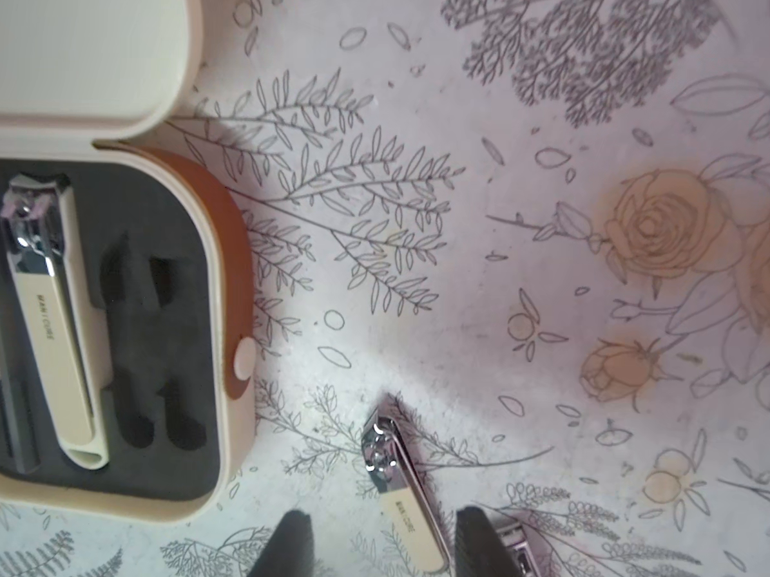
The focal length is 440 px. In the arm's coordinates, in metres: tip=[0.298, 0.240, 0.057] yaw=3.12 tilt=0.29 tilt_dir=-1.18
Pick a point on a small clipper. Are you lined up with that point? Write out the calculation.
Small clipper: at (402, 501)
Where the gripper would land: (397, 454)
Gap right in the image ≈ 0.001 m
Gap up in the image ≈ -0.016 m
Image right, in the arm's axes = (cos(yaw), sin(yaw)) = (cos(3.12), sin(3.12)) = (-1.000, 0.022)
Image up, in the arm's axes = (-sin(yaw), cos(yaw)) = (-0.022, -1.000)
Move = gap right × image right + gap up × image up = 0.001 × (-1.000, 0.022) + (-0.016) × (-0.022, -1.000) = (-0.001, 0.016) m
Goal = tip + move = (0.298, 0.240) + (-0.001, 0.016) = (0.297, 0.256) m
Distance to move = √((-0.001)² + 0.016²) = 0.016 m
Lined up (within 0.02 m)? 0.016 < 0.02, so yes
